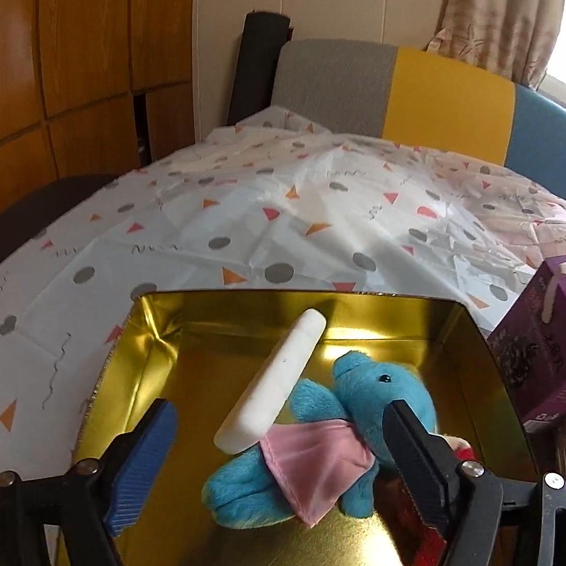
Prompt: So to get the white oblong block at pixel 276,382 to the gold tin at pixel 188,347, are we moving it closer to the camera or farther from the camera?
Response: farther

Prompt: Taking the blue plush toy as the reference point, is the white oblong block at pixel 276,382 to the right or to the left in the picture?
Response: left

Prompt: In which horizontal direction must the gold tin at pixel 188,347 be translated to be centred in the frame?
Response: right

